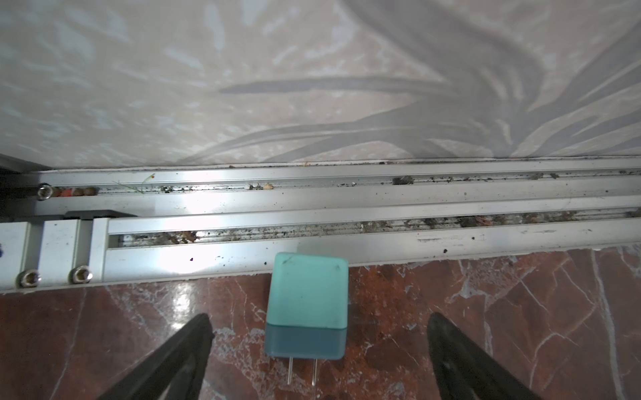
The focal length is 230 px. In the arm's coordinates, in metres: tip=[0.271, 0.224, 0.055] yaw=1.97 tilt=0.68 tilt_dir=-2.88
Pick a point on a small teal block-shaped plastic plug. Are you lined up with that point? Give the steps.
Small teal block-shaped plastic plug: pixel (307, 304)
Where the gripper would land if lowered straight down: (313, 315)
Error right in the image ≈ -0.003 m
Error up in the image ≈ 0.004 m
Image right, in the arm's axes = (cos(yaw), sin(yaw)) = (cos(1.97), sin(1.97)) = (-0.389, 0.921)
Image up, in the arm's axes = (-sin(yaw), cos(yaw)) = (-0.921, -0.389)
Move = error right · image right + error up · image up = -0.003 · (-0.389, 0.921) + 0.004 · (-0.921, -0.389) = (-0.003, -0.004) m
Goal = tip + move = (0.271, 0.224) + (-0.003, -0.004) = (0.268, 0.220) m
Distance to move = √((-0.003)² + (-0.004)²) = 0.005 m
Lined up (within 0.02 m)? 0.005 < 0.02, so yes
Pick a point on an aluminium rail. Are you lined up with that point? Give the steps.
Aluminium rail: pixel (381, 207)
Where the gripper would land if lowered straight down: (313, 315)
Error right in the image ≈ 0.055 m
Error up in the image ≈ 0.058 m
Image right, in the arm's axes = (cos(yaw), sin(yaw)) = (cos(1.97), sin(1.97)) = (-0.389, 0.921)
Image up, in the arm's axes = (-sin(yaw), cos(yaw)) = (-0.921, -0.389)
Move = error right · image right + error up · image up = 0.055 · (-0.389, 0.921) + 0.058 · (-0.921, -0.389) = (-0.075, 0.028) m
Goal = tip + move = (0.271, 0.224) + (-0.075, 0.028) = (0.196, 0.252) m
Distance to move = √((-0.075)² + 0.028²) = 0.080 m
Lined up (within 0.02 m)? 0.080 ≥ 0.02, so no
